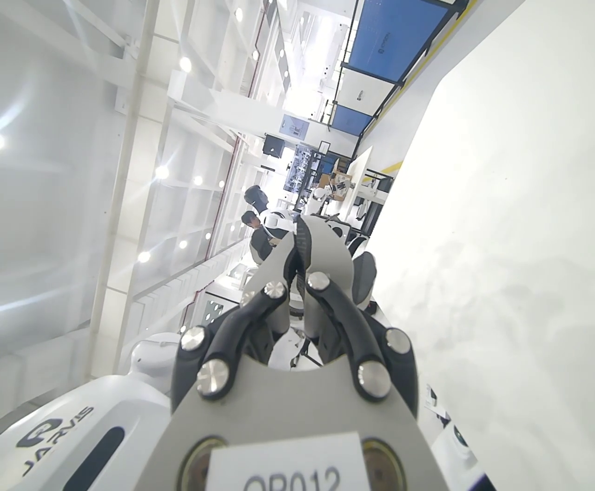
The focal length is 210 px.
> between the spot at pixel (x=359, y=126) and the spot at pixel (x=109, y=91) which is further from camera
the spot at pixel (x=359, y=126)
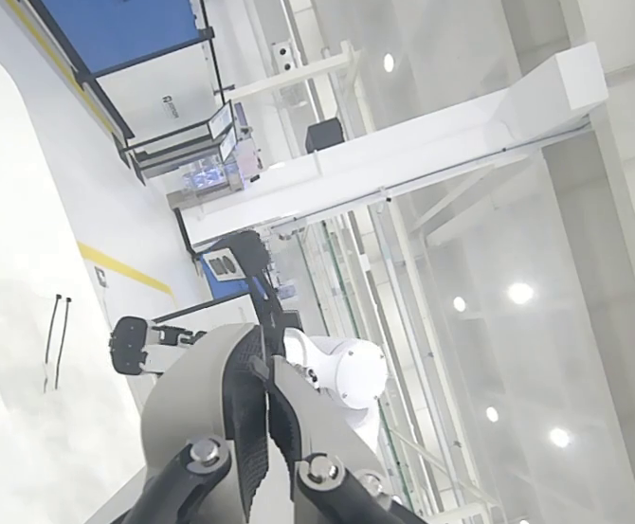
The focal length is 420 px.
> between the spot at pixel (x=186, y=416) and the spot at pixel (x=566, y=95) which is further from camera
the spot at pixel (x=566, y=95)
